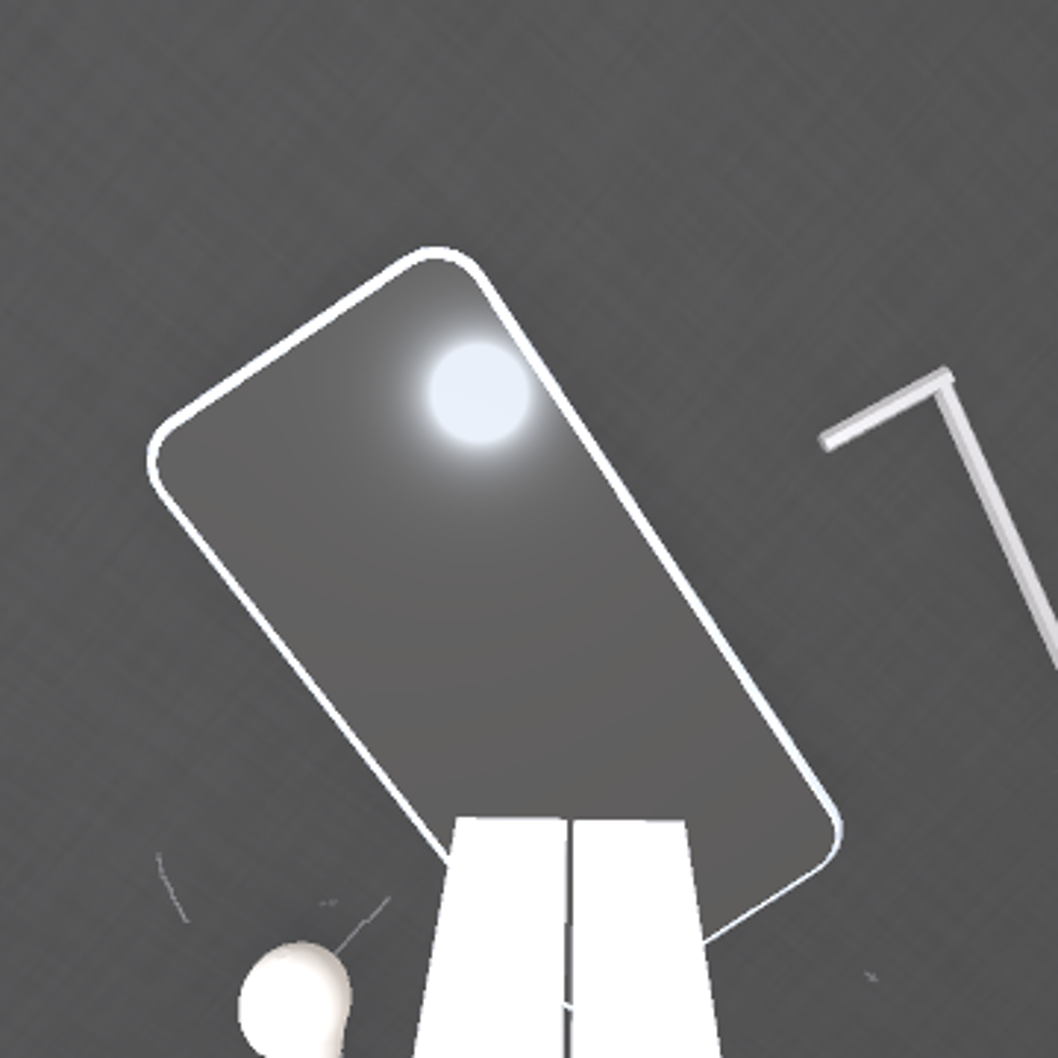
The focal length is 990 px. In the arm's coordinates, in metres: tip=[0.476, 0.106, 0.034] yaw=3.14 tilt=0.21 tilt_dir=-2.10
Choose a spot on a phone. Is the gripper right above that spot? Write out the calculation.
Phone: at (483, 589)
Where the gripper would land: (530, 662)
Error right in the image: about -0.009 m
Error up in the image: about 0.015 m
Image right, in the arm's axes = (cos(yaw), sin(yaw)) = (cos(3.14), sin(3.14)) = (-1.000, 0.002)
Image up, in the arm's axes = (-sin(yaw), cos(yaw)) = (-0.002, -1.000)
Move = error right * image right + error up * image up = -0.009 * (-1.000, 0.002) + 0.015 * (-0.002, -1.000) = (0.009, -0.015) m
Target = tip + move = (0.476, 0.106) + (0.009, -0.015) = (0.485, 0.091) m
Distance to move = sqrt(0.009^2 + (-0.015)^2) = 0.017 m
Lined up (within 0.02 m)? 0.017 < 0.02, so yes
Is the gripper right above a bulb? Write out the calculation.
Bulb: at (295, 1003)
Where the gripper would land: (530, 662)
Error right in the image: about -0.045 m
Error up in the image: about -0.062 m
Image right, in the arm's axes = (cos(yaw), sin(yaw)) = (cos(3.14), sin(3.14)) = (-1.000, 0.002)
Image up, in the arm's axes = (-sin(yaw), cos(yaw)) = (-0.002, -1.000)
Move = error right * image right + error up * image up = -0.045 * (-1.000, 0.002) + (-0.062) * (-0.002, -1.000) = (0.045, 0.062) m
Target = tip + move = (0.476, 0.106) + (0.045, 0.062) = (0.521, 0.168) m
Distance to move = sqrt(0.045^2 + 0.062^2) = 0.077 m
Lined up (within 0.02 m)? 0.077 >= 0.02, so no
